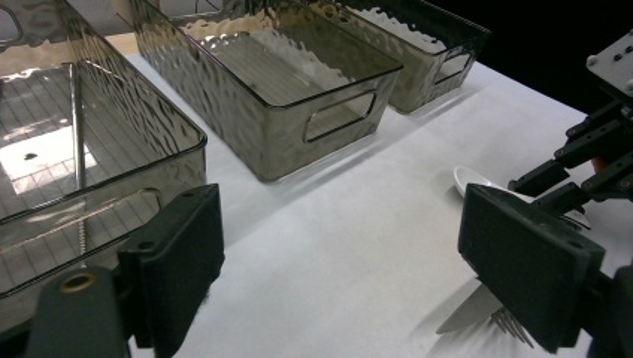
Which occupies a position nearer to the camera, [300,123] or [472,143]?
[300,123]

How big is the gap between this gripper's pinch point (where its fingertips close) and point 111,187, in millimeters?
114

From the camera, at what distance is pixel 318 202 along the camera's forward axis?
0.267 m

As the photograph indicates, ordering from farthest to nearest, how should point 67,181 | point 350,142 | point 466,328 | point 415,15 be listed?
point 415,15
point 350,142
point 67,181
point 466,328

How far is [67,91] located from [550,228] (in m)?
0.382

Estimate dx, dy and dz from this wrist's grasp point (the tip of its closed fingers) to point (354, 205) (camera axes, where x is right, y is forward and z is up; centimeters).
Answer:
(2.2, 15.8, -1.4)

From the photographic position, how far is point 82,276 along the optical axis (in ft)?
0.206

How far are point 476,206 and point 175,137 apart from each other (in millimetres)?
194

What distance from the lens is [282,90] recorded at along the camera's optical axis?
0.372 m

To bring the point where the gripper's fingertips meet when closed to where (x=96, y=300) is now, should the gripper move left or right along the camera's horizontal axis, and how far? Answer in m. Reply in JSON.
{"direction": "left", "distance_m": 0.048}

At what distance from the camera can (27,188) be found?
0.226 meters

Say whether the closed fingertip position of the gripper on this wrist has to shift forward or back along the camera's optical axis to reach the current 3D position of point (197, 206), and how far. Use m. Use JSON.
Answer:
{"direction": "back", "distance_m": 0.031}

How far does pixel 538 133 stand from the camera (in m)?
0.409

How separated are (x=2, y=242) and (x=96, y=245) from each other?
0.249ft

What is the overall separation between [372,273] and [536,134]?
1.056 ft

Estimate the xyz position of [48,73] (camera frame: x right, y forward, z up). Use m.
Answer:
(-0.265, 0.318, 0.105)

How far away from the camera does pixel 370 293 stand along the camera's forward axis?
21.9 centimetres

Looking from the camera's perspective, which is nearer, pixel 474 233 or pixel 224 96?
pixel 474 233

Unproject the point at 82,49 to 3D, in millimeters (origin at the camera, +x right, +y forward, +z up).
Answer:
(-216, 297, 120)

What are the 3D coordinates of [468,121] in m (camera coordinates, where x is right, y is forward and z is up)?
(0.188, 0.400, 0.072)

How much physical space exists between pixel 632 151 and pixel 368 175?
19.8cm

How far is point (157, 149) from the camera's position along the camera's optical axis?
0.847 feet

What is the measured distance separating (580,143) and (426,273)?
182 millimetres

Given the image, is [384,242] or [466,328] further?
[384,242]

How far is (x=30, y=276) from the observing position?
0.615 feet

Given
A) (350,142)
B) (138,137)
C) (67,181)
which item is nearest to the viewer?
(67,181)

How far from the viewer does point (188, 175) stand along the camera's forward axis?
18.9cm
